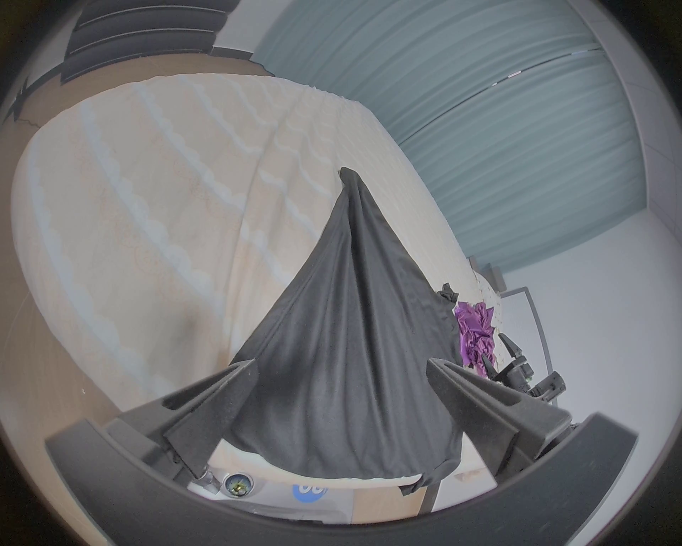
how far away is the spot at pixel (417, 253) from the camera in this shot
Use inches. ~18.6 inches
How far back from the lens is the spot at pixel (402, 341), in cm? ~27.7 centimeters
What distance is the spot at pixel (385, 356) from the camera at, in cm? ~23.5 centimeters
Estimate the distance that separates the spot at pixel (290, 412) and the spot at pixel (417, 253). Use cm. ~45.6 centimeters
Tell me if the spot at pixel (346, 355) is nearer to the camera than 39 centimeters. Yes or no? Yes
